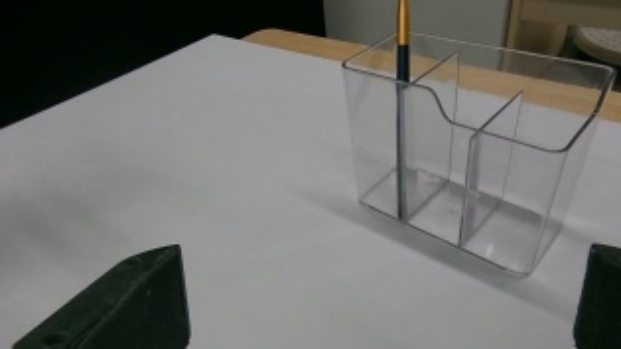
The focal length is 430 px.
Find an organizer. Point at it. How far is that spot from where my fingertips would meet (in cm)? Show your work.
Where the fingertips would meet: at (375, 267), depth ≈ 11.2 cm
Organizer: at (472, 135), depth ≈ 20.4 cm
Ahead = object depth − fingertip depth = 20.4 − 11.2 = 9.2 cm
Right of the fingertips ≈ 5.3 cm
Down from the fingertips ≈ -5.6 cm
Distance = √(ahead² + right² + down²) = √(9.2² + 5.3² + (-5.6)²) = 12.0 cm
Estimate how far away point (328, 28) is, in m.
1.65
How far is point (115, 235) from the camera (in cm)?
30.9
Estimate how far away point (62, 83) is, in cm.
104.3
